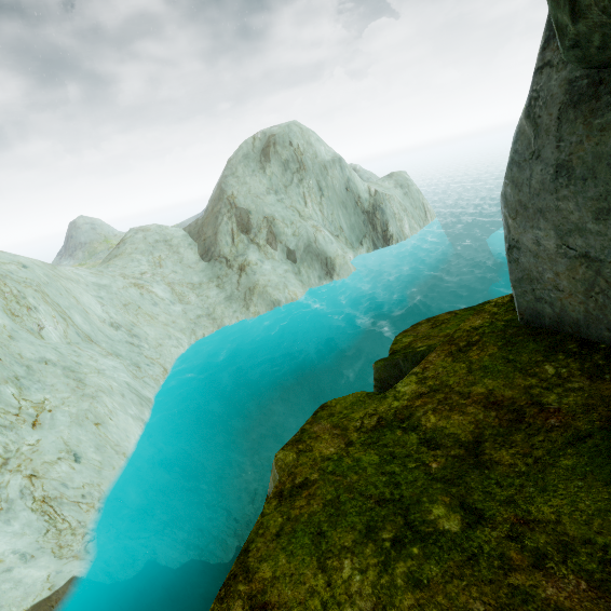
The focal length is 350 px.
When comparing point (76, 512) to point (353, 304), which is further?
point (353, 304)

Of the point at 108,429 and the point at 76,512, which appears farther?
the point at 108,429

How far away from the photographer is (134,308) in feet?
72.6

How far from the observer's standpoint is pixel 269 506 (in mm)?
3641

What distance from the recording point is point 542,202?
377cm

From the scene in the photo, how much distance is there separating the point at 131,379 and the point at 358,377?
14968 millimetres

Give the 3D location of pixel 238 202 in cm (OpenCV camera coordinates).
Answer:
(-601, -914, 3014)

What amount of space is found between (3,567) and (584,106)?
49.8 ft

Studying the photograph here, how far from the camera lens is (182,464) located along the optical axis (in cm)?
1602

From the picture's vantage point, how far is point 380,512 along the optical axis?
3.11 meters

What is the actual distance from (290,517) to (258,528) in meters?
0.35

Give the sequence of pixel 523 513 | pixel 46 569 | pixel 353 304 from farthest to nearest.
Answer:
pixel 353 304 > pixel 46 569 > pixel 523 513

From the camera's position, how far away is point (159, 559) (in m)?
11.7

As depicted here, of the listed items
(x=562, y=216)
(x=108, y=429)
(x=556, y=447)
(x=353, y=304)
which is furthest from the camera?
(x=353, y=304)

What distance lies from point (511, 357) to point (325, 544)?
293cm

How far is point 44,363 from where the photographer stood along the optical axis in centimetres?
1402

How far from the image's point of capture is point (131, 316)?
21451 mm

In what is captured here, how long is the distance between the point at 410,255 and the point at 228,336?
21209mm

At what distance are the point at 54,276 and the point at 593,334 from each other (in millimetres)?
21903

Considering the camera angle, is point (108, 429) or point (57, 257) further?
point (57, 257)

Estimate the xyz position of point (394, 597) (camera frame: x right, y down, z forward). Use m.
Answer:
(0.59, 1.96, 2.38)

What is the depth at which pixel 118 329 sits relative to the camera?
19.9 m

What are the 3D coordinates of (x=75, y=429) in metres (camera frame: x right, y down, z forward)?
(-8.88, 4.72, 13.04)
